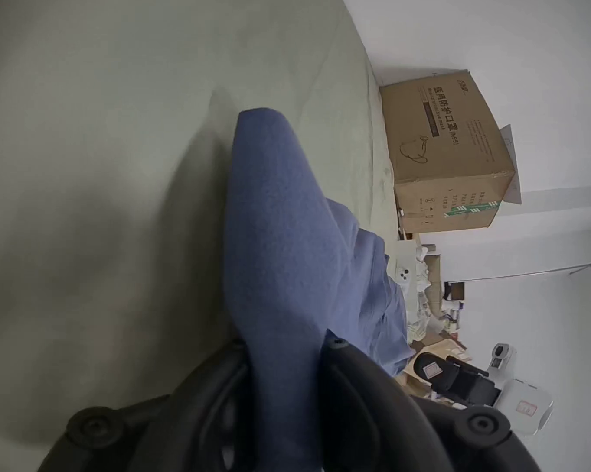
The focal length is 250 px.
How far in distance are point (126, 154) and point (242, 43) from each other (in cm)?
11.3

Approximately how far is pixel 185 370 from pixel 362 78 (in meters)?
0.689

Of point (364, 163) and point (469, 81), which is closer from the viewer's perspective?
point (364, 163)

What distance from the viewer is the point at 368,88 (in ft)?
2.053

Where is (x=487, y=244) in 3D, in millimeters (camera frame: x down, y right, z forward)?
(123, 2413, 2501)

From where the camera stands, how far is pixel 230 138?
4.72 inches

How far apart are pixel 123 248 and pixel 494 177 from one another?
1043 millimetres

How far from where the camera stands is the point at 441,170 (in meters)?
0.801

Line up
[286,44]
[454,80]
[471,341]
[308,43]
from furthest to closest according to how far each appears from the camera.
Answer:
[471,341] → [454,80] → [308,43] → [286,44]

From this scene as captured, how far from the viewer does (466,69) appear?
0.827m

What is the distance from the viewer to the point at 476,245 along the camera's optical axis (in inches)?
101.44

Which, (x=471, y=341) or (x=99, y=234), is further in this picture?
(x=471, y=341)

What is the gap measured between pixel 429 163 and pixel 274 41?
2.833ft

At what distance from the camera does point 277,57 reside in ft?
0.537

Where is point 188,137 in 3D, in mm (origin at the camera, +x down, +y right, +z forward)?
(-43, -47, 96)

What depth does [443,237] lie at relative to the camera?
108.59 inches

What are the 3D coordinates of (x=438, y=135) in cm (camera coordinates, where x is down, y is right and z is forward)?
(-40.5, 58.5, 84.5)

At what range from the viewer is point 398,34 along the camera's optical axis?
76.8 centimetres

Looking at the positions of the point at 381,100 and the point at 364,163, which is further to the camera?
the point at 381,100

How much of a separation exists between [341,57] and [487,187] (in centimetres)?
79.7

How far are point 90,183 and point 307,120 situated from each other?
18.4cm

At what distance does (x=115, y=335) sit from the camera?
2.55 inches

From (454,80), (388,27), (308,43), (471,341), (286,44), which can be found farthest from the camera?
(471,341)
